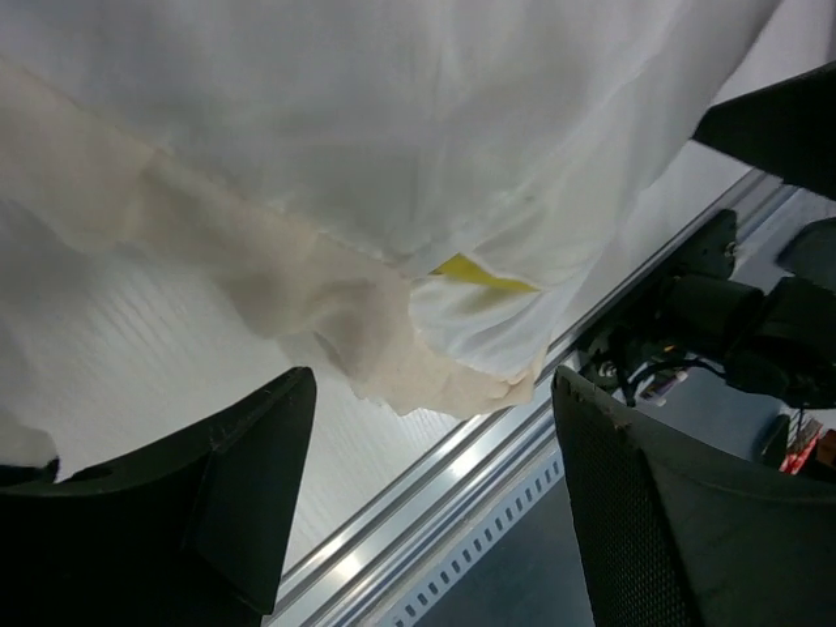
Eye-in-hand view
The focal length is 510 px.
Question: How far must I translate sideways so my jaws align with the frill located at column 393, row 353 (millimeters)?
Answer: Left: 16 mm

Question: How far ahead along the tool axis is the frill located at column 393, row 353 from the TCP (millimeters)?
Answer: Approx. 56 mm

